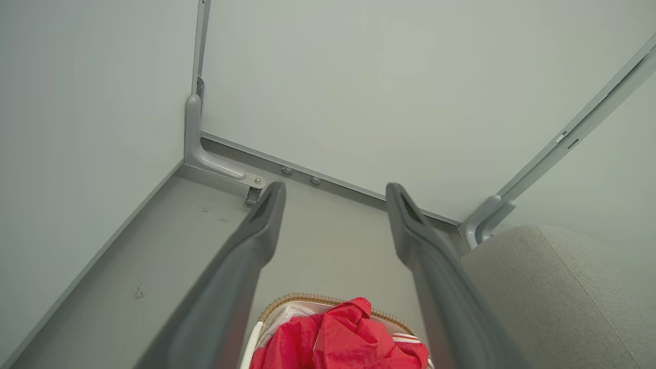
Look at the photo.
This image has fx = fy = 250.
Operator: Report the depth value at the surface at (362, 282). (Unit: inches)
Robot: 25.2 in.
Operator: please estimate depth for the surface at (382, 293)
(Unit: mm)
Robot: 637 mm.
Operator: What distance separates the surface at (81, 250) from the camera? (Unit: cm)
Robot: 34.4 cm.
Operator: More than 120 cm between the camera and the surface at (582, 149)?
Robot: No.
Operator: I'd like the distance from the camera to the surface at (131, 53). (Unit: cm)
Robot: 31.0 cm.
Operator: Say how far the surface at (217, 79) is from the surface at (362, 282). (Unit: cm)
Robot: 63.3 cm.
